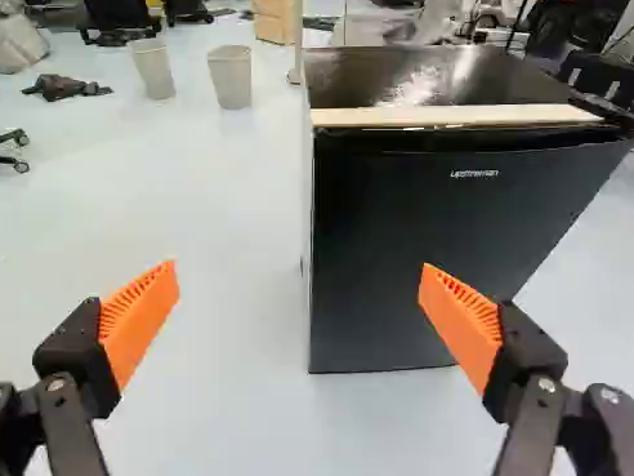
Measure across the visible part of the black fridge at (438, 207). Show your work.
Real size ~ 45.5 cm
Edge pixels: (310, 209), (587, 206)
Apparent size = sqrt((587 - 310)**2 + (209 - 206)**2) = 277 px
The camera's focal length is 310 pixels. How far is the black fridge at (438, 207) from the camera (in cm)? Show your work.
Depth = focal length * real size / apparent size = 310 * 45.5 / 277 = 50.9 cm
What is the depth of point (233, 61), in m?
1.96
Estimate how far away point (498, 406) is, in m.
0.11
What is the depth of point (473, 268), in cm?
59.6
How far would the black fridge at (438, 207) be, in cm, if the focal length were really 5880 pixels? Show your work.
Depth = focal length * real size / apparent size = 5880 * 45.5 / 277 = 965.8 cm
